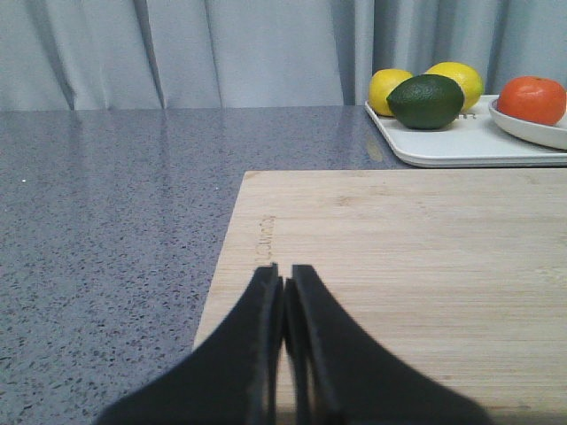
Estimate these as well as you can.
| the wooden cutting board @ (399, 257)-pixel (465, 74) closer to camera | The wooden cutting board @ (399, 257) |
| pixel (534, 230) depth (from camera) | 27.7 centimetres |
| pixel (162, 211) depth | 34.9 centimetres |
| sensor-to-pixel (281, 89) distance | 66.7 centimetres |
